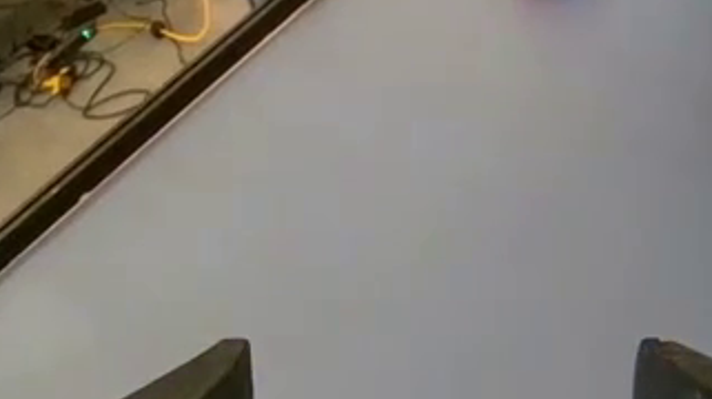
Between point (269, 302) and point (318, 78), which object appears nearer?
point (269, 302)

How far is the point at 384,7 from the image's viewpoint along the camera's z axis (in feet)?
2.15

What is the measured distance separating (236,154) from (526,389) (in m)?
0.30

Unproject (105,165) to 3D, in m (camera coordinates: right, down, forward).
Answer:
(-0.202, -0.027, 0.590)

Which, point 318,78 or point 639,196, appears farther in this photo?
point 318,78

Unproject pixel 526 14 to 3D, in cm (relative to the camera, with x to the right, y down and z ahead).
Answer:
(13.7, -14.8, 58.1)

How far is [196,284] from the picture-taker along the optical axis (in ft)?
1.53

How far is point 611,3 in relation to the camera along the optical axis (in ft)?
1.84

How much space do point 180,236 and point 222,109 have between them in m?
0.14

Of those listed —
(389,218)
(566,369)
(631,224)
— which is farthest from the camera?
(389,218)

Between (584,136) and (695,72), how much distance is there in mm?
91

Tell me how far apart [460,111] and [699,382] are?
0.44m

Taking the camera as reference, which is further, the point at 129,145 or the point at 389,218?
the point at 129,145

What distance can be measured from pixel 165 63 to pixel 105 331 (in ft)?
7.70

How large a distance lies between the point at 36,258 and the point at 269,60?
0.835 feet

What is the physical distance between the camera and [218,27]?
2.76 meters

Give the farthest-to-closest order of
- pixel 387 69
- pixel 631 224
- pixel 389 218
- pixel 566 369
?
pixel 387 69 > pixel 389 218 > pixel 631 224 > pixel 566 369

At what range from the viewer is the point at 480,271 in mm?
406

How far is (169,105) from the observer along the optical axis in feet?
2.05

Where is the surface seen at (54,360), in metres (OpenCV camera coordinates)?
(-0.190, 0.102, 0.455)

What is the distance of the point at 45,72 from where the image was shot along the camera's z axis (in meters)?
2.89

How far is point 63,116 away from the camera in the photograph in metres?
2.62

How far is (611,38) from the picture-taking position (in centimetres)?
52.7
